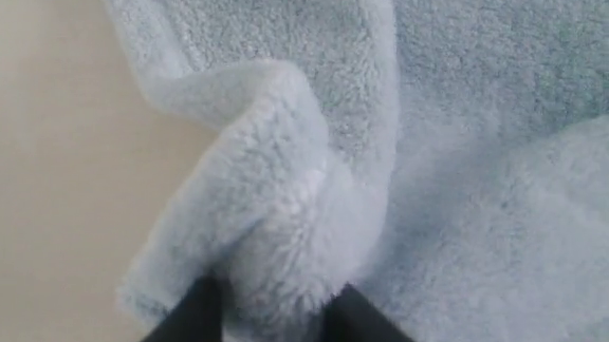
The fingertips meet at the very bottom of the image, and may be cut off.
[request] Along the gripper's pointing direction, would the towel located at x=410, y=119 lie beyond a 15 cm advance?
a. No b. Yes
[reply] a. No
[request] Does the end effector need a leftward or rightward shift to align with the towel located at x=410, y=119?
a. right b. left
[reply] a. right
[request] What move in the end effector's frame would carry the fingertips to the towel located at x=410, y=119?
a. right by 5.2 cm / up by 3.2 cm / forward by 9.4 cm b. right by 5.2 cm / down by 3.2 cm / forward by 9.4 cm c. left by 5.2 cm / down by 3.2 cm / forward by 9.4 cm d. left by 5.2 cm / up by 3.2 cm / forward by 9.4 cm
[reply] a. right by 5.2 cm / up by 3.2 cm / forward by 9.4 cm
